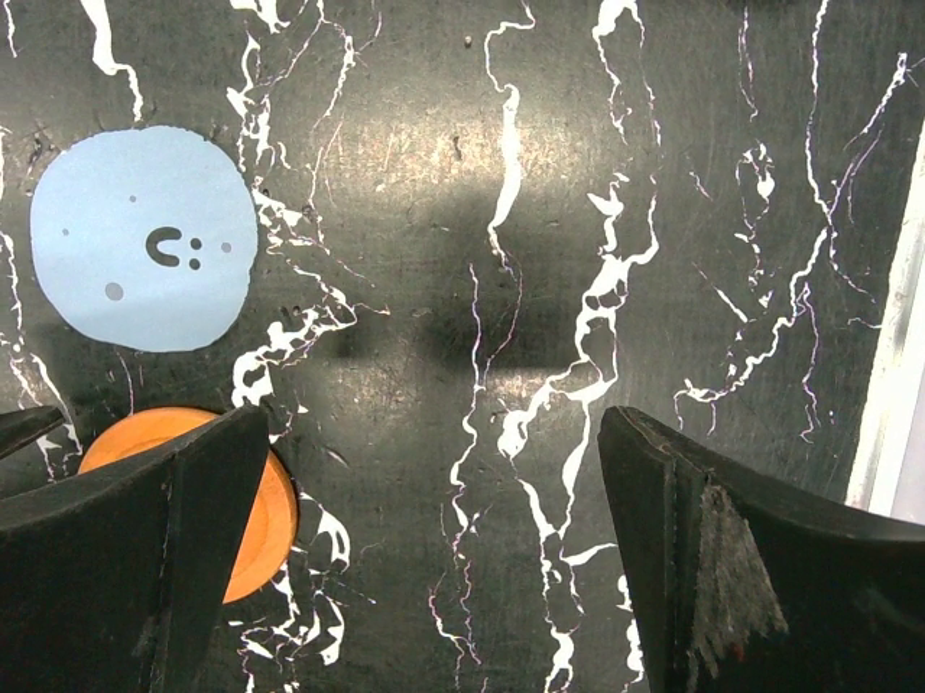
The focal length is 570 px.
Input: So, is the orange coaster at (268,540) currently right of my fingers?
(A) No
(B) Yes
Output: A
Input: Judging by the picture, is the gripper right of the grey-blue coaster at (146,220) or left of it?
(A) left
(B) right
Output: B
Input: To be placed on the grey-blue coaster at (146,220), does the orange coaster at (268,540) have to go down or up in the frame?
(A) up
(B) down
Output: A
